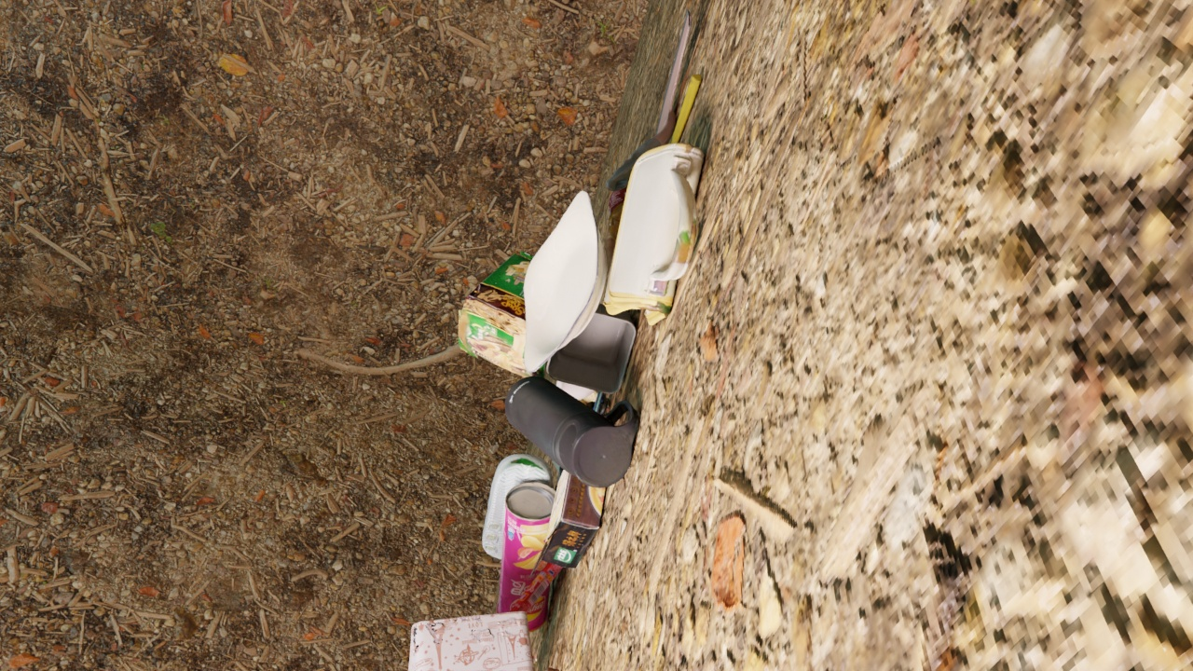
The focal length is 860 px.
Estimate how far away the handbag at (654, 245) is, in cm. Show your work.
Edge pixels: (686, 143), (648, 322)
Physical size across the line of sight ≈ 17.1 cm
Size in the image = sqrt((686 - 648)^2 + (322 - 143)^2) = 183 px
Distance = focal length * physical size / size in the image = 860 * 17.1 / 183 = 80.4 cm
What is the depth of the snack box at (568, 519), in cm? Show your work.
Edge pixels: (579, 479), (559, 566)
Physical size across the line of sight ≈ 9.9 cm
Size in the image = sqrt((579 - 559)^2 + (566 - 479)^2) = 89 px
Distance = focal length * physical size / size in the image = 860 * 9.9 / 89 = 95.7 cm
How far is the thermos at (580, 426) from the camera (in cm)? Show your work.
Edge pixels: (504, 412), (634, 449)
Physical size across the line of sight ≈ 14.1 cm
Size in the image = sqrt((634 - 504)^2 + (449 - 412)^2) = 135 px
Distance = focal length * physical size / size in the image = 860 * 14.1 / 135 = 89.8 cm
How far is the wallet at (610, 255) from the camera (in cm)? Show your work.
Edge pixels: (617, 227), (614, 315)
Physical size across the line of sight ≈ 11.9 cm
Size in the image = sqrt((617 - 614)^2 + (315 - 227)^2) = 88 px
Distance = focal length * physical size / size in the image = 860 * 11.9 / 88 = 116.3 cm
